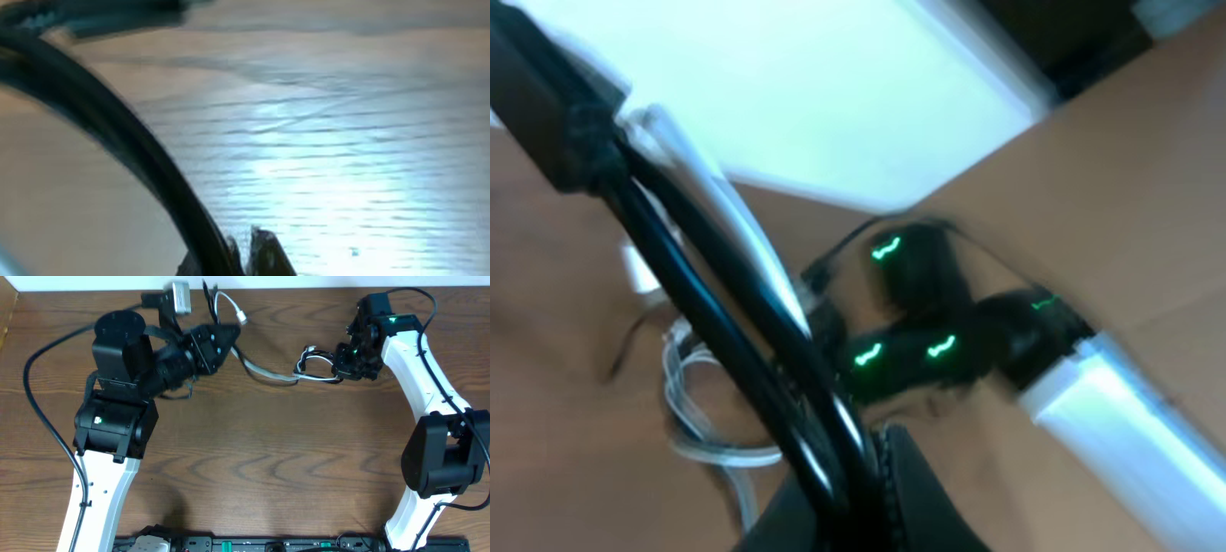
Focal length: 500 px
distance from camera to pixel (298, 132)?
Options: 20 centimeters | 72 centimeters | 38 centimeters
20 centimeters
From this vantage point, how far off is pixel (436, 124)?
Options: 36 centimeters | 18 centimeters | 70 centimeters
18 centimeters
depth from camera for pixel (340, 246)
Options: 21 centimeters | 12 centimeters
21 centimeters
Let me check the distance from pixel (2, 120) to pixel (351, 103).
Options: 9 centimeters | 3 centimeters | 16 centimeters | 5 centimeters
16 centimeters
